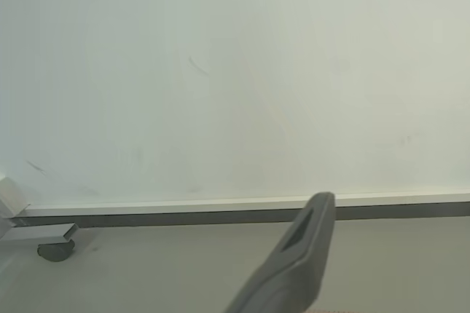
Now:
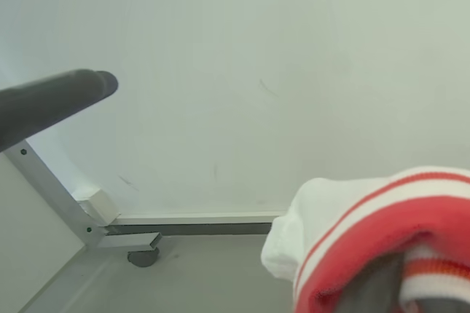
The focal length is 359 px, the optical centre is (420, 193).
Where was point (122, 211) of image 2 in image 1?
[32, 201]
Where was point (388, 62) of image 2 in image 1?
[325, 45]
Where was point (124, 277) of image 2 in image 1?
[35, 271]
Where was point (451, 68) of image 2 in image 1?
[388, 53]
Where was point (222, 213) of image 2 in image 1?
[147, 202]
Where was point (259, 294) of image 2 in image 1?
[189, 285]
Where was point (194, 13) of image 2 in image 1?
out of view
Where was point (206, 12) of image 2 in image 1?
out of view
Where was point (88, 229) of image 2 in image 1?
out of view
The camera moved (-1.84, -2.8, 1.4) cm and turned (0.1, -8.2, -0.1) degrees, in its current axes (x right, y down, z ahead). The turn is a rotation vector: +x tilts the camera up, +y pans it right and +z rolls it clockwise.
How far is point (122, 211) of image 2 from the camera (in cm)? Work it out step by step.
In image 1: (32, 201)
Lens distortion: too large to triangulate
Estimated depth ≈ 91.2 cm
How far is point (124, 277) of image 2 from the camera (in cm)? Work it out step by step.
In image 1: (35, 271)
Lens distortion: too large to triangulate
Estimated depth ≈ 85.6 cm
